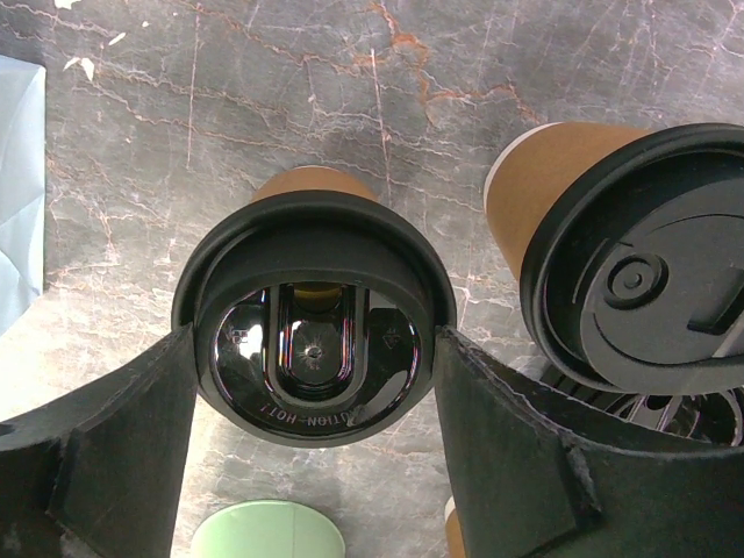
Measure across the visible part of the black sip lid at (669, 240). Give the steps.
Physical size ≈ 8.1 cm
Edges: (669, 129), (669, 394)
Size in pixels = 394 − 129 = 265 px
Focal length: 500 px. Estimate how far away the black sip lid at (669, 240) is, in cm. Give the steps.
Depth = focal length × physical size / size in pixels = 500 × 8.1 / 265 = 15.3 cm
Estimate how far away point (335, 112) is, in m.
0.215
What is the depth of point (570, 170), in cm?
15.8
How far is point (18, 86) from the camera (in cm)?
18.6
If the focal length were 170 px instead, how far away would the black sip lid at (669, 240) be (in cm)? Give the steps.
Depth = focal length × physical size / size in pixels = 170 × 8.1 / 265 = 5.2 cm
